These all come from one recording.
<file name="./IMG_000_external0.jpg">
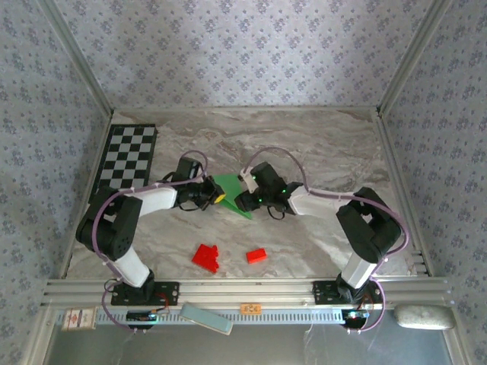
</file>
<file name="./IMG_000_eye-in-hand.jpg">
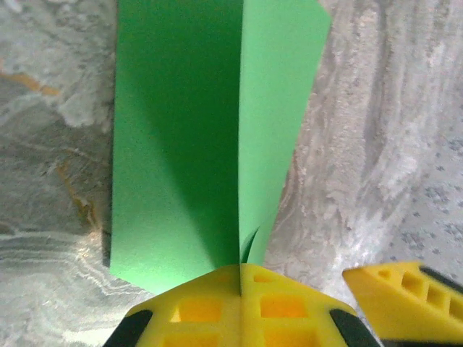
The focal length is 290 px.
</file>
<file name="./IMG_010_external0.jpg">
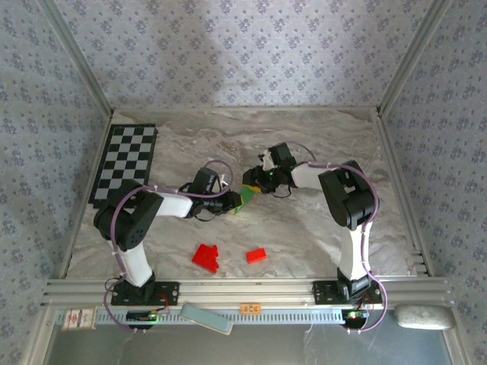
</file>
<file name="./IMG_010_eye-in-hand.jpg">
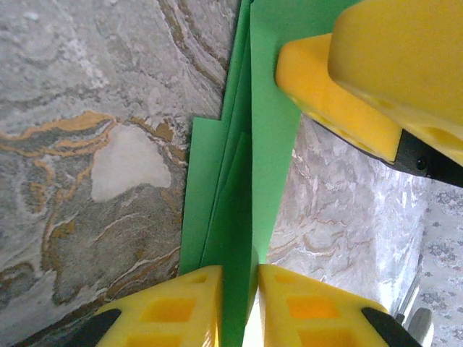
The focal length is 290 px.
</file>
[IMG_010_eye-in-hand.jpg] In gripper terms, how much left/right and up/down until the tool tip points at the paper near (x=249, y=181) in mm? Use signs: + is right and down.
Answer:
[4, -24]
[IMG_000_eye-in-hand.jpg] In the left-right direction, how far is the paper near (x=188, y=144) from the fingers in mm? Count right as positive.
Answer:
-17
